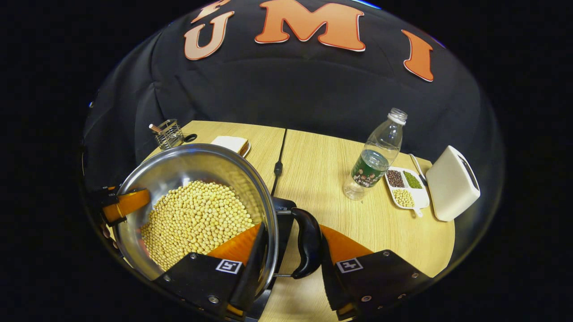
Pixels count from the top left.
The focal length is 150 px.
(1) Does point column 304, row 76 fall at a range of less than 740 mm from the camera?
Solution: yes
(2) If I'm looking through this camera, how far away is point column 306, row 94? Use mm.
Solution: 363
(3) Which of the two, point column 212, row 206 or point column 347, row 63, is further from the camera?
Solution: point column 347, row 63
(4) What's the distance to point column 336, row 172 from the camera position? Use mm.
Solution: 296
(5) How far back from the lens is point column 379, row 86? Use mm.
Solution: 282
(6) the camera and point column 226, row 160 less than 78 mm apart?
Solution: no
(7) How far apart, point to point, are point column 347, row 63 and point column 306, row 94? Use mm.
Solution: 159
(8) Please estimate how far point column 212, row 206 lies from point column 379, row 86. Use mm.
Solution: 493
